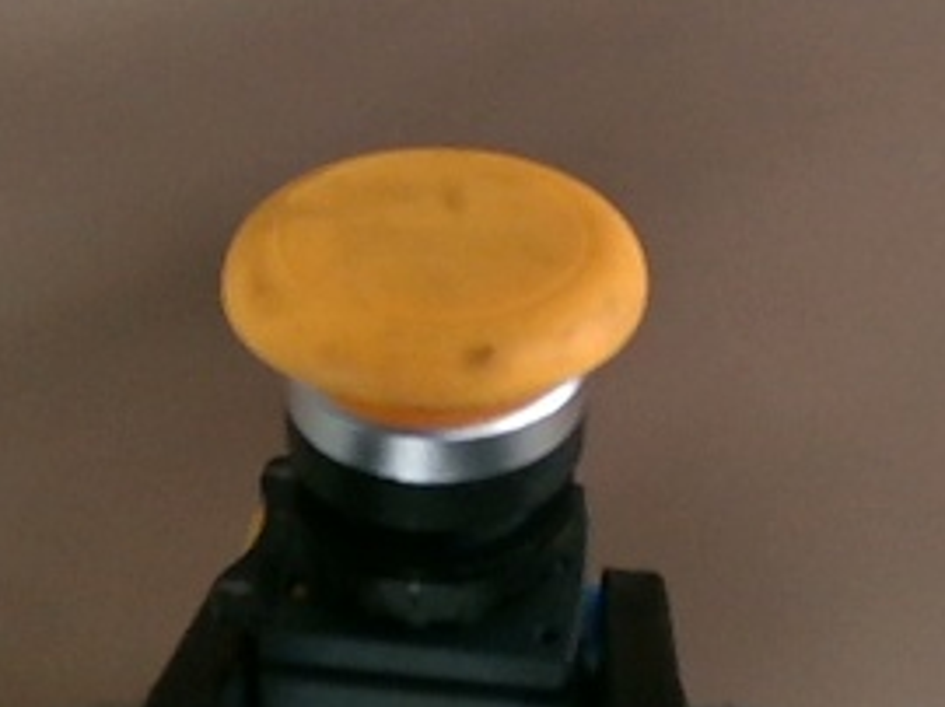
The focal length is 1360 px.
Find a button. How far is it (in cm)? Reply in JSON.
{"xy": [428, 281], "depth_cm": 12.4}
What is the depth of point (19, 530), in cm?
46.1
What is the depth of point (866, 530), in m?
0.478
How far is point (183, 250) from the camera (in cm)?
43.9
